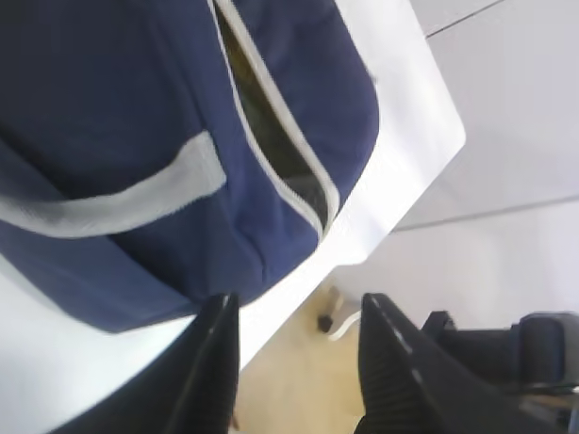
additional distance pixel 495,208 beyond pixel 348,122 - 24.1 inches.
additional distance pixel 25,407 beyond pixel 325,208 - 1.7 inches.
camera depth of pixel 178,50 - 6.4 inches.
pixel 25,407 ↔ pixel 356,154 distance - 10.0 inches.
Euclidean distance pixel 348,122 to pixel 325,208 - 2.0 inches.
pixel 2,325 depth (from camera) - 11.4 inches.
